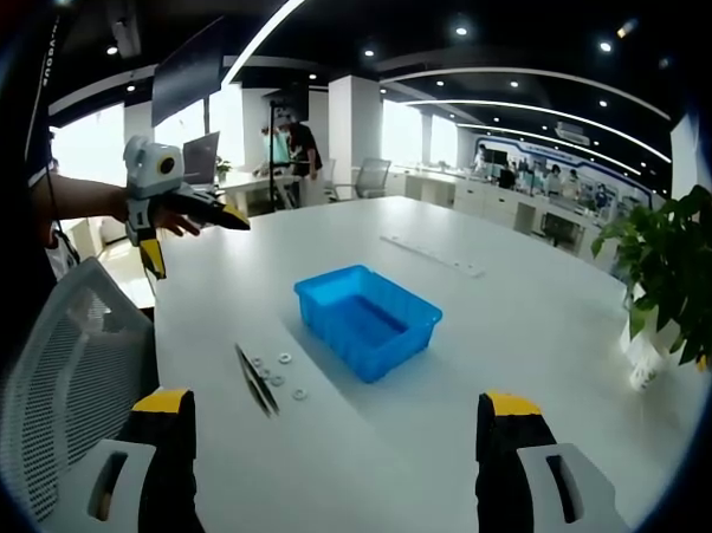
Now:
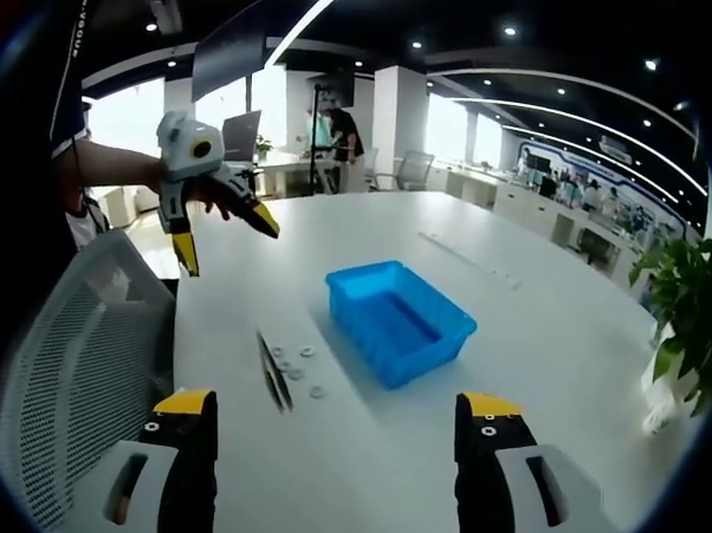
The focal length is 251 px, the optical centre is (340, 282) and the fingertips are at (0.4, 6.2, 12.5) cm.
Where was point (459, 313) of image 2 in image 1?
[426, 306]
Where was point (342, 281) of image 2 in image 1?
[310, 289]
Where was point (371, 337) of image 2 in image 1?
[344, 338]
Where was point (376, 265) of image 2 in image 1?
[342, 270]
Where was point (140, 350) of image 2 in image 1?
[125, 379]
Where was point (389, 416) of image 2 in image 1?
[369, 409]
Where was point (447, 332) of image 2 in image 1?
[414, 324]
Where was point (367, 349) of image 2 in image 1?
[341, 349]
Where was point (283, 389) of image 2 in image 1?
[267, 395]
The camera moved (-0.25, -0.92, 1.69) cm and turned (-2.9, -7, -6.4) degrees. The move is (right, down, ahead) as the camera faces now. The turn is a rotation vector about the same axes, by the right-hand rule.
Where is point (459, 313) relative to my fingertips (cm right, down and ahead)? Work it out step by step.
Match in image 1: (426, 306)
Lens distortion: small
Corrected for the turn = (426, 306) rotated by (2.9, 7, 6.4) degrees = (459, 306)
Parallax in y = 306 − 313 = -7 px, too small to triangulate
Depth by eye ≈ 27.1 cm
Right of the camera ≈ 14.0 cm
Down from the camera ≈ 3.7 cm
Offset = (right, down, depth) − fingertips = (14.0, 3.7, 27.1) − (0.4, 6.2, 12.5) = (13.6, -2.5, 14.6) cm
Would closing now pinch that exact spot? no
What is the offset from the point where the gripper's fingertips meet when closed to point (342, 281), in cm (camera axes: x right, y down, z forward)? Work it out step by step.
Match in image 1: (310, 289)
Lens distortion: small
Corrected for the turn = (310, 289) rotated by (2.9, 7, 6.4) degrees = (341, 275)
Parallax in y = 275 − 281 = -6 px, too small to triangulate
Depth by eye ≈ 33.6 cm
Right of the camera = (x − centre x) × depth ÷ focal length = (342 − 340) × 33.6 ÷ 251 = 0.3 cm
Down from the camera = (y − centre y) × depth ÷ focal length = (281 − 282) × 33.6 ÷ 251 = -0.1 cm
Offset = (right, down, depth) − fingertips = (0.3, -0.1, 33.6) − (0.4, 6.2, 12.5) = (-0.1, -6.3, 21.1) cm
Would closing now pinch that exact spot? no
